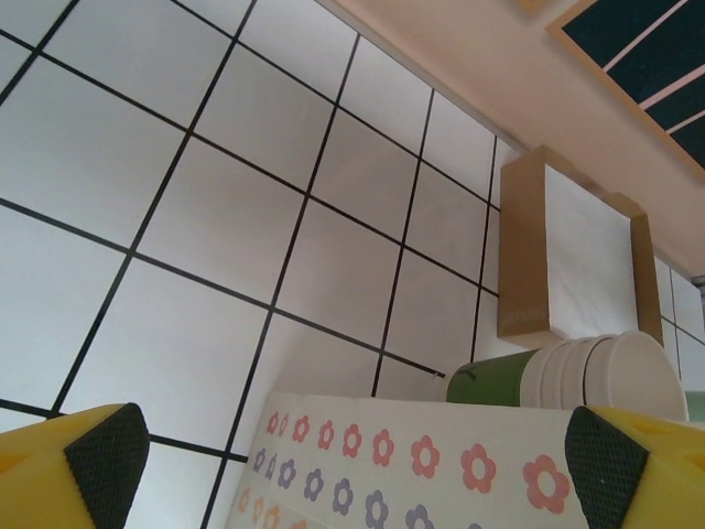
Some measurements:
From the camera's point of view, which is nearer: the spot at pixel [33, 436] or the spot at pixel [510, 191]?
the spot at pixel [33, 436]

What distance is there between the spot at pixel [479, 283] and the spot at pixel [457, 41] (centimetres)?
about 25.9 centimetres

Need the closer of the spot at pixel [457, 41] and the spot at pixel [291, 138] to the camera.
the spot at pixel [291, 138]

